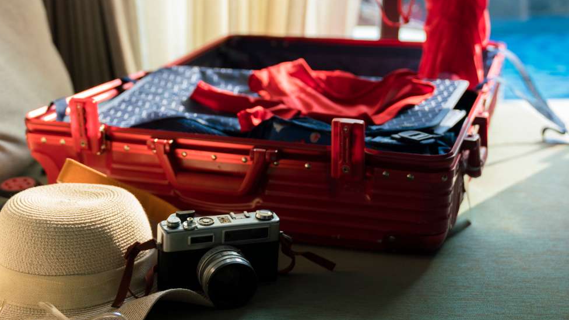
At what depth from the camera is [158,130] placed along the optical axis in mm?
1040

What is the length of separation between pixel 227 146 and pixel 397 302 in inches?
13.0

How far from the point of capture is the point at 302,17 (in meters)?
1.80

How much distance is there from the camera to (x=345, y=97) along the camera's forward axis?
123 centimetres

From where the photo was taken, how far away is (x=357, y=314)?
2.73 ft

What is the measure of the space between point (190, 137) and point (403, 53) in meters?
0.81

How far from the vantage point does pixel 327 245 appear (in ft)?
3.33

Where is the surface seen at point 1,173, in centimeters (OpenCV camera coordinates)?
(-50, 3, 114)

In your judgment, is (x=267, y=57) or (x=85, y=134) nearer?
(x=85, y=134)

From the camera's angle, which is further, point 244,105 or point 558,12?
point 558,12

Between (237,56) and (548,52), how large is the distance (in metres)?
3.86

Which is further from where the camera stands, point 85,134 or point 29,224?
point 85,134

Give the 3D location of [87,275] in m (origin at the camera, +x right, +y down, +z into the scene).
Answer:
(-0.23, 0.14, 0.76)

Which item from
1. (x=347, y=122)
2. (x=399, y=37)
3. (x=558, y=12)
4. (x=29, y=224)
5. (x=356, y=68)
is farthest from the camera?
(x=558, y=12)

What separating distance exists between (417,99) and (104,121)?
1.71 feet

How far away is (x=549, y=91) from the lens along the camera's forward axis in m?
4.20

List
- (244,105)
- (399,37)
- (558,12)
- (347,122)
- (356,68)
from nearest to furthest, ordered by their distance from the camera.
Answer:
(347,122)
(244,105)
(356,68)
(399,37)
(558,12)

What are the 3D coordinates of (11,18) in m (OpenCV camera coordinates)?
(-0.56, -0.29, 1.32)

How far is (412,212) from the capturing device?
94 cm

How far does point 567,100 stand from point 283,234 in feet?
7.16

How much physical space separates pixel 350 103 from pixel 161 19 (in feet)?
2.74

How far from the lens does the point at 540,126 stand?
1655mm

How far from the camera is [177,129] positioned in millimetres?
1066
